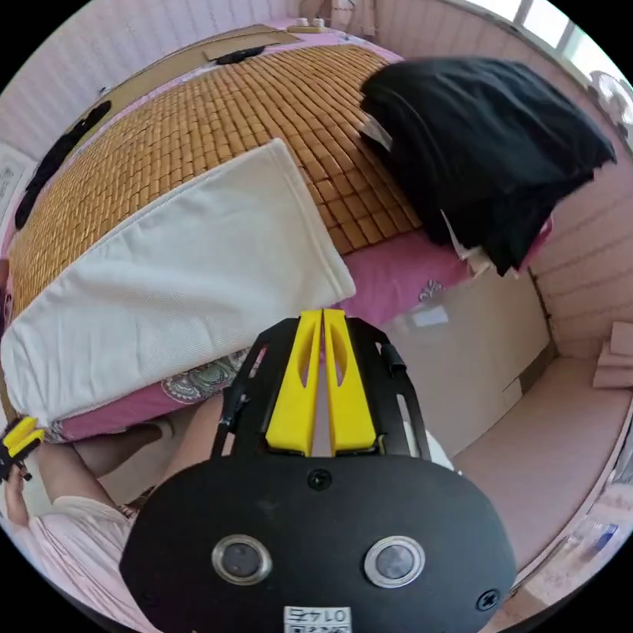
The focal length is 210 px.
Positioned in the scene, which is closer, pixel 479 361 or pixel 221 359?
pixel 221 359

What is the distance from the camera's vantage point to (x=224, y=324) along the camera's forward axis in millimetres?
230

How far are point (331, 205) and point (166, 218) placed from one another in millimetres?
228

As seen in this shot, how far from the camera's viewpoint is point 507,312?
2.754ft

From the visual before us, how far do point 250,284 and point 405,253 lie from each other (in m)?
0.194

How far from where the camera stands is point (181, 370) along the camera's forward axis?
0.741 feet

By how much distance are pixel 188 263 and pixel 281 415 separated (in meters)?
0.241

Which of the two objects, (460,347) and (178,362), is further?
(460,347)

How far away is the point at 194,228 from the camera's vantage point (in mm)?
235

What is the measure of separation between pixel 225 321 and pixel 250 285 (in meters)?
0.048

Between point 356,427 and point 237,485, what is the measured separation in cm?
3.8

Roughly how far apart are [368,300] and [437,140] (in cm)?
18.7

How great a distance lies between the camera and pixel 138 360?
8.73 inches

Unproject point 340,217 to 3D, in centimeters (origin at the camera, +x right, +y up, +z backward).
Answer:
(3.0, 12.4, -25.3)

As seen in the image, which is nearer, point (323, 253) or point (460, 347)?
point (323, 253)

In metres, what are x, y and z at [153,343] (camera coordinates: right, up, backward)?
(-0.206, -0.035, -0.225)

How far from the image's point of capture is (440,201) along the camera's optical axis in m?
0.154

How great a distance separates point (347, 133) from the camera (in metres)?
0.271

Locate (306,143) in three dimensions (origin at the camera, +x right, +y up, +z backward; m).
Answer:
(-0.017, 0.270, -0.270)

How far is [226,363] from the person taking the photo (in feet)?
0.807

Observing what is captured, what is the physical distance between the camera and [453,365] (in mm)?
818
